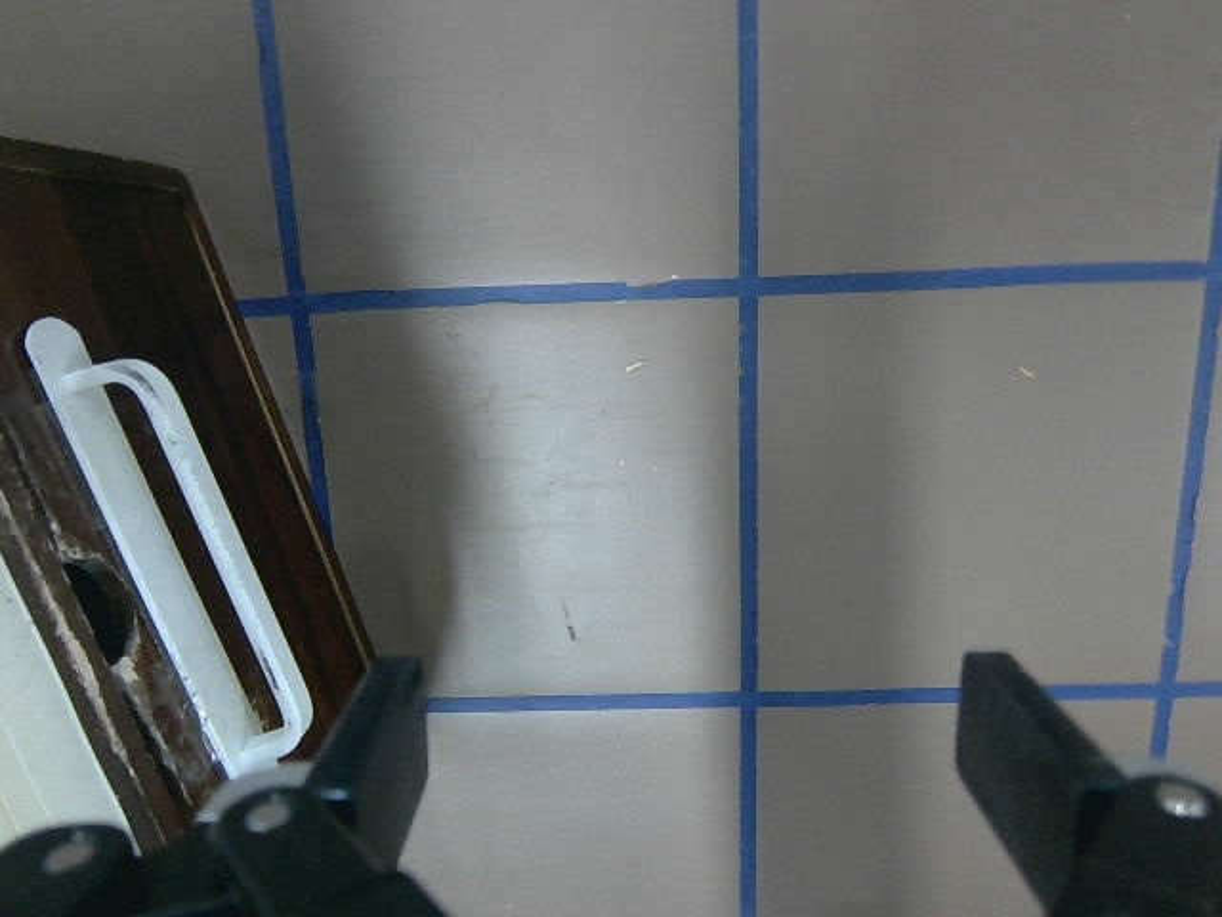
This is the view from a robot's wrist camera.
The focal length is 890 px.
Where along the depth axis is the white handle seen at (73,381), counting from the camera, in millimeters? 315 millimeters.
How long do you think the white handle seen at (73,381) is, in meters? 0.16 meters.
